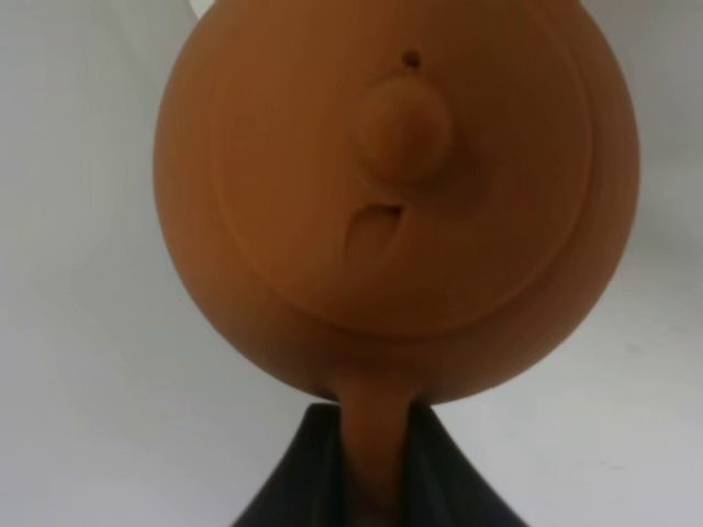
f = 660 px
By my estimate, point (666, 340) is 21.2cm from the camera.
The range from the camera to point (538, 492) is 29.4cm.
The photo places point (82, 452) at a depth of 35.4cm.
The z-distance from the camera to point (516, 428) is 28.6cm.
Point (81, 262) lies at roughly 33.9cm from the camera.
